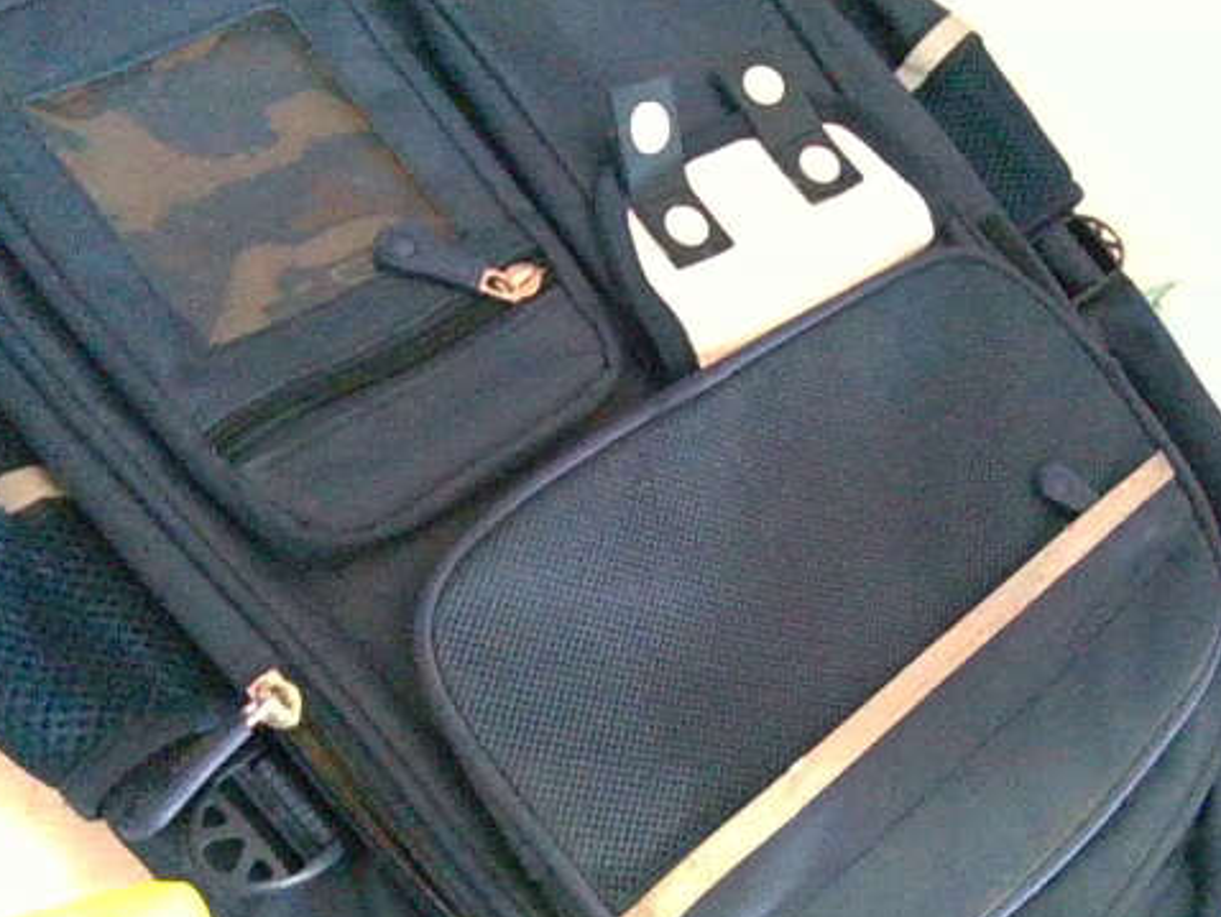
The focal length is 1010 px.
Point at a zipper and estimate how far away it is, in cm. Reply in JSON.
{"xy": [243, 435], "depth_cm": 24.3}
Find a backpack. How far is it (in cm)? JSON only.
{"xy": [555, 466], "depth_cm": 26.0}
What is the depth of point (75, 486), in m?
0.231
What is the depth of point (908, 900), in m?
0.249
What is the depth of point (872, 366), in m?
0.304
